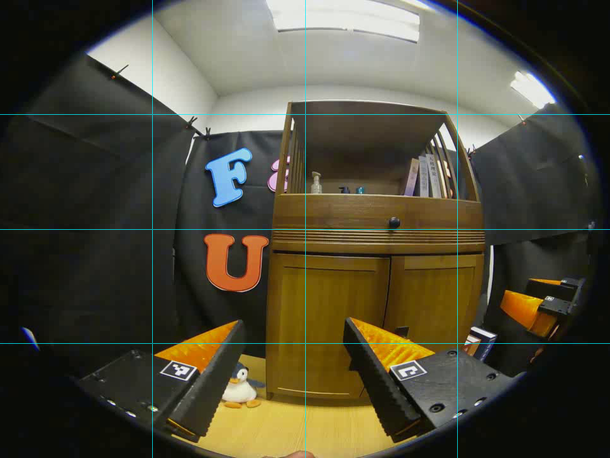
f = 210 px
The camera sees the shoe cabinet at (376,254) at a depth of 40cm.
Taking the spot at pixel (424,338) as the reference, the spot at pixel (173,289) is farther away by 36cm.
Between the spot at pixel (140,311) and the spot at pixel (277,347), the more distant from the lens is the spot at pixel (140,311).
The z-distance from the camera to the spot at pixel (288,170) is 58cm.
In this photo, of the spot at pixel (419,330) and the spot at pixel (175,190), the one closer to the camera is the spot at pixel (419,330).
